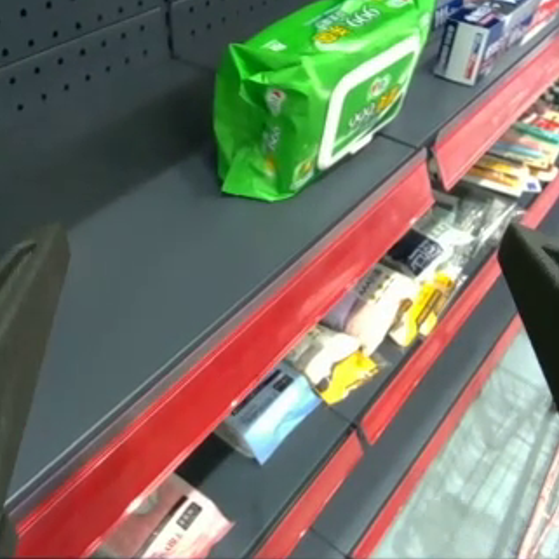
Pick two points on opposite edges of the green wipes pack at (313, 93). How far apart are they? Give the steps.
True size ≈ 18.6 cm
Endpoints: (217, 143), (429, 34)
Size in pixels = √((429 - 217)² + (143 - 34)²) = 238 px
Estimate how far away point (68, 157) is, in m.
0.469
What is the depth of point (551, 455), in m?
1.272
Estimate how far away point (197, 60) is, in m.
0.624
